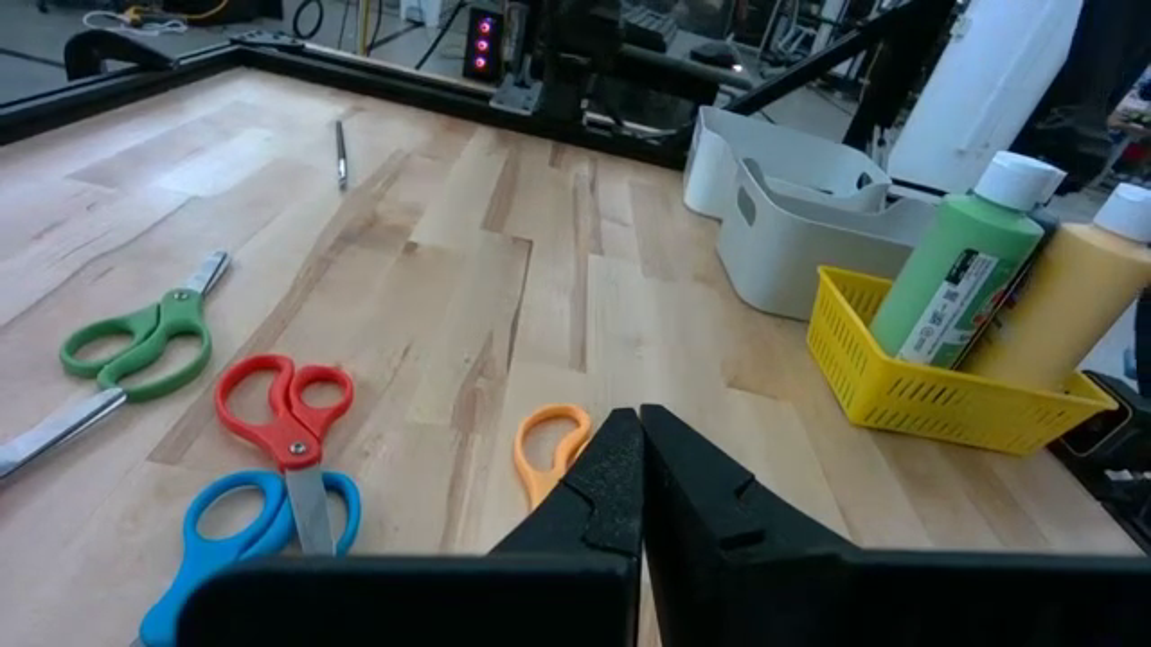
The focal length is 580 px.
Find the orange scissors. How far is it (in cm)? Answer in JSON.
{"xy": [536, 478], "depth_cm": 25.2}
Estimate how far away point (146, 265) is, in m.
0.32
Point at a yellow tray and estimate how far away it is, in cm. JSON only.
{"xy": [896, 396], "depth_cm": 33.0}
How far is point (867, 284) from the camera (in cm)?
40.0
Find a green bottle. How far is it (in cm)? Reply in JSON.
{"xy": [981, 239], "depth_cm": 28.8}
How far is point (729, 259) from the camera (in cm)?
48.3
